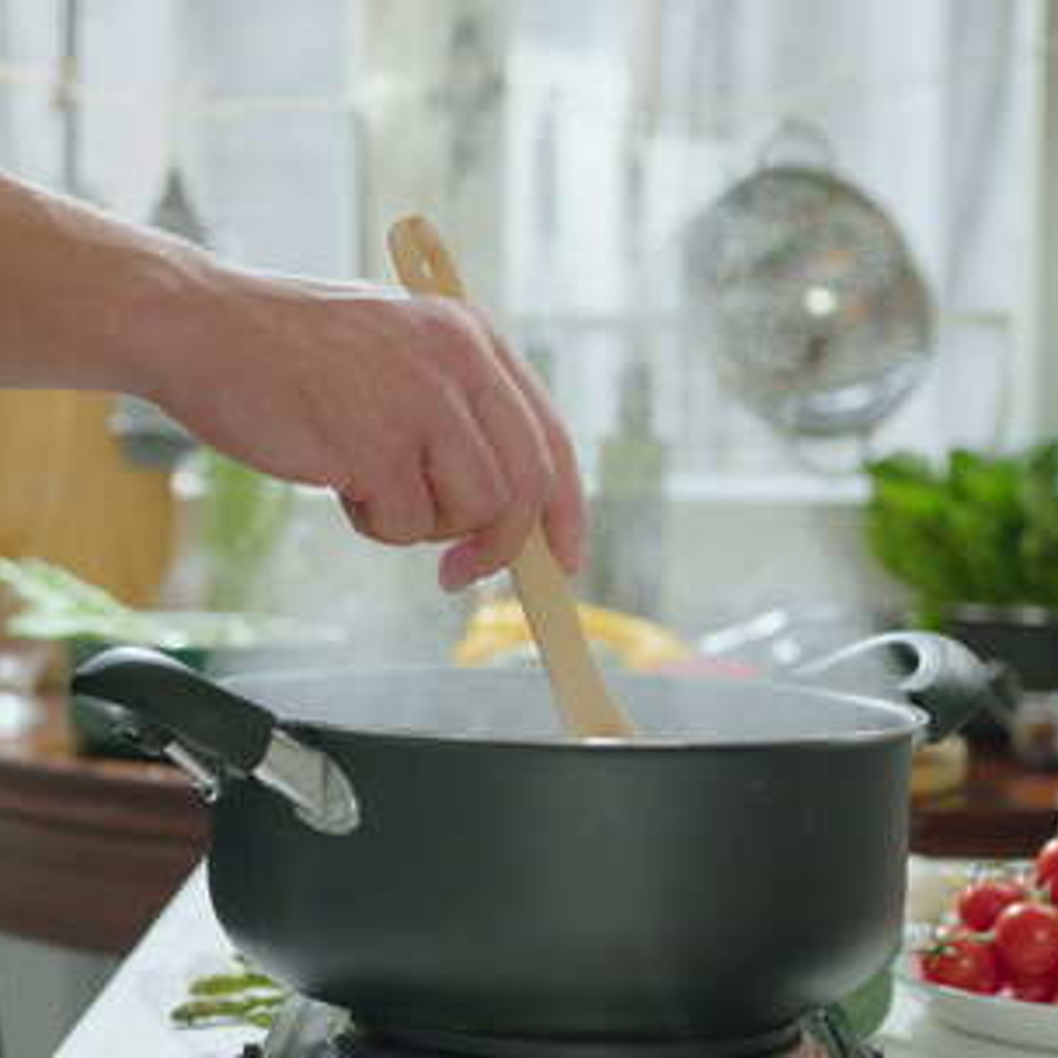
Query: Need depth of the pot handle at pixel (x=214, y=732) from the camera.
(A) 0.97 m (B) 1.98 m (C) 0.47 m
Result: (A) 0.97 m
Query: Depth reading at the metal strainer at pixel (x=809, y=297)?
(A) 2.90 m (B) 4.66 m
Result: (A) 2.90 m
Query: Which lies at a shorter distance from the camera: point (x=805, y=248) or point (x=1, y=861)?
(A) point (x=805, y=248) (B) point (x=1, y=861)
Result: (B) point (x=1, y=861)
